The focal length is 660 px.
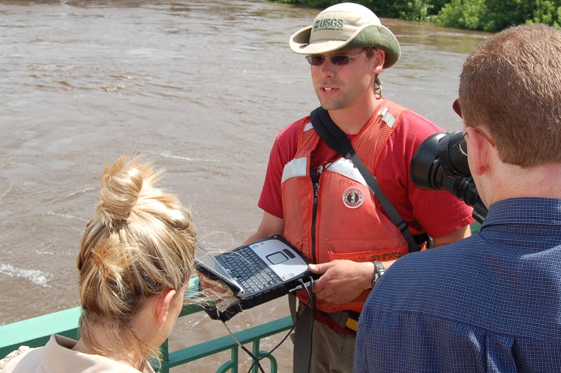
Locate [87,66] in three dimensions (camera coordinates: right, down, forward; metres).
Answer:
(-5.35, -3.33, 18.08)

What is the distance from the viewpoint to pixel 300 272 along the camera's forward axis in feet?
6.84

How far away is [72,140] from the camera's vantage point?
11804 millimetres

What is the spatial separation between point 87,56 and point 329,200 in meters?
18.7

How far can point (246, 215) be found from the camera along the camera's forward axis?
29.8 feet

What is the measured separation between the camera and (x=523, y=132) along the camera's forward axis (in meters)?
1.12

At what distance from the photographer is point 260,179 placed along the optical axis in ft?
34.0

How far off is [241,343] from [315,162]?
71cm

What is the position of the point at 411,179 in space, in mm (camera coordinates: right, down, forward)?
(427, -24, 2148)

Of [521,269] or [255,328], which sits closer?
[521,269]

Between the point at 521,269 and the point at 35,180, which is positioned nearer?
the point at 521,269

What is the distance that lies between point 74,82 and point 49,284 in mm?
10027

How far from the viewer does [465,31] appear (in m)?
28.0

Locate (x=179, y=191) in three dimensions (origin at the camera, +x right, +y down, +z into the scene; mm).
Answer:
(-1512, 80, 9795)

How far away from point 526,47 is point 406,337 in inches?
21.8

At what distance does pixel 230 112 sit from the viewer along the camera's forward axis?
14.0 metres

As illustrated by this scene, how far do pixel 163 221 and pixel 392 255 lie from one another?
3.45 feet

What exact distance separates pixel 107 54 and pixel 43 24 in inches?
315

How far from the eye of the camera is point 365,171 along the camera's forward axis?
223 cm

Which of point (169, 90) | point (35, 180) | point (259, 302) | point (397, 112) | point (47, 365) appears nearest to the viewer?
point (47, 365)

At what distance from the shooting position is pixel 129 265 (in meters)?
1.32

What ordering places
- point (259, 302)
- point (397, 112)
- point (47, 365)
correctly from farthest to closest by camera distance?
point (397, 112)
point (259, 302)
point (47, 365)

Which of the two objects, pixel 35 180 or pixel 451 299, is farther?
pixel 35 180
